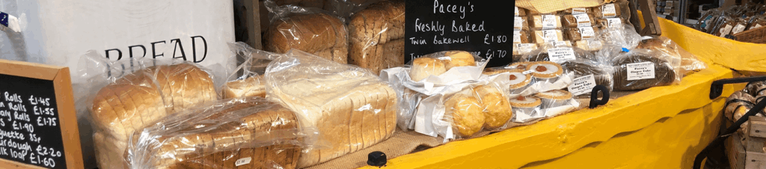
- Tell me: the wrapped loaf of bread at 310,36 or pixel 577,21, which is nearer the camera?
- The wrapped loaf of bread at 310,36
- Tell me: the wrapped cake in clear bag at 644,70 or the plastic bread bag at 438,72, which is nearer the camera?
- The plastic bread bag
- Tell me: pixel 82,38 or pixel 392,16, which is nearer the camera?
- Pixel 82,38
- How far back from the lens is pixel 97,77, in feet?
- About 3.7 feet
